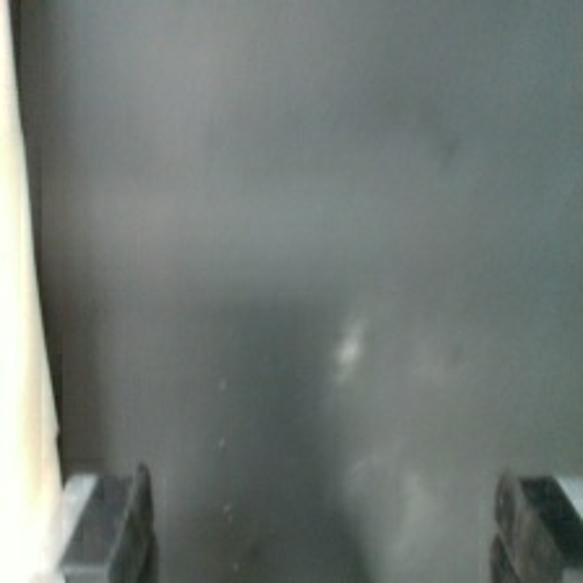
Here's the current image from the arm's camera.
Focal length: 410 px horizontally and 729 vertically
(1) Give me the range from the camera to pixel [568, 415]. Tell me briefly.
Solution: It's roughly 14.7 centimeters from the lens.
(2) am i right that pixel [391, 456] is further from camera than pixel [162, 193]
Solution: yes
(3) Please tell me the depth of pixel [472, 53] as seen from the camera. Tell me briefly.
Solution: Roughly 11.0 centimeters from the viewpoint.
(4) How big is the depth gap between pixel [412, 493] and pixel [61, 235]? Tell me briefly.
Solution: by 3.9 centimeters
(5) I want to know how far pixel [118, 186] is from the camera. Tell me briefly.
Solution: Looks like 10.6 centimeters.
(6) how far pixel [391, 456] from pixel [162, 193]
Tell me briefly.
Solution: About 8.8 centimeters apart.
